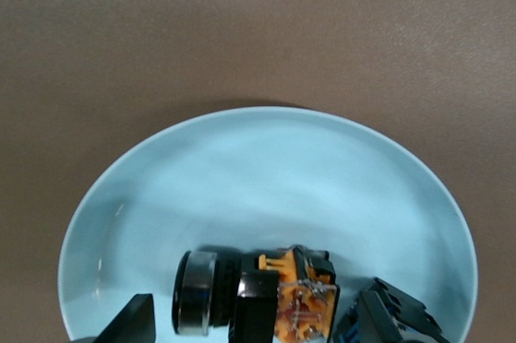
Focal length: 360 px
Question: Left of the end effector or right of it, where's the blue-and-green small switch seen at (418, 316)? Return JSON.
Answer: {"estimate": "right"}

Question: How far is the fingertip position from the light blue plate seen at (259, 170) (inches)? Return JSON.
Answer: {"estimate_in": 2.4}

Question: Estimate the vertical offset, in the gripper's frame, from the end-effector axis to the orange switch seen at (258, 299). Give it in inches. Return JSON. Positive means up.
Answer: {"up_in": 0.4}

Question: In the gripper's own coordinates, how far up or down is the blue-and-green small switch seen at (418, 316) from its approach axis (inches)? Return JSON. Use signs: + is up.
Answer: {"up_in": -0.3}

Question: In this picture, how far from the camera is the orange switch seen at (258, 299) (inches)? Return JSON.
Answer: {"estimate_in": 5.7}

